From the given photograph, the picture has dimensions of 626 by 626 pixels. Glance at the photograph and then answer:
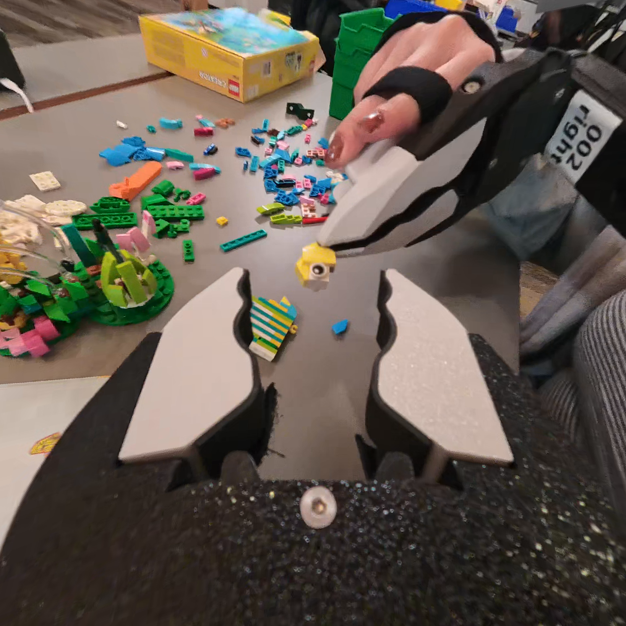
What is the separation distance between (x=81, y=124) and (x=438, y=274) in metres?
0.44

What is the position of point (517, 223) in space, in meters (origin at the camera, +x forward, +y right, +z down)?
(0.321, 0.218, -0.098)

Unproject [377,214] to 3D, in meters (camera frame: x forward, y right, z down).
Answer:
(0.139, 0.030, -0.046)

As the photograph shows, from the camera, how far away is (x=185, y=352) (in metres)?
0.09

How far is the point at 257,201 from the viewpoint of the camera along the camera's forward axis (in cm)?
33.0

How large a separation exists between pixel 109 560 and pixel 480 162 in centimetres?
20.2

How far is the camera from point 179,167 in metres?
0.33

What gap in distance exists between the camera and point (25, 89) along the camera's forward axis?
1.209 feet

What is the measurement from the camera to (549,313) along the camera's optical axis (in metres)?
0.28

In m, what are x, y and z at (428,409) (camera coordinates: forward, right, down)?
(0.071, 0.026, 0.021)

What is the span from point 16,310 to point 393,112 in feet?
0.78

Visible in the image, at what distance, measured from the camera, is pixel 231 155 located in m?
0.37

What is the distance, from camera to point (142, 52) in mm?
508

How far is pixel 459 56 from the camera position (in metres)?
0.14

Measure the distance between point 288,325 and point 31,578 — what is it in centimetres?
19.1

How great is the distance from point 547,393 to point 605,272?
0.366 feet

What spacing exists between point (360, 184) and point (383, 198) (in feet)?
0.04

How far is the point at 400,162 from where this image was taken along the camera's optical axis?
129 millimetres
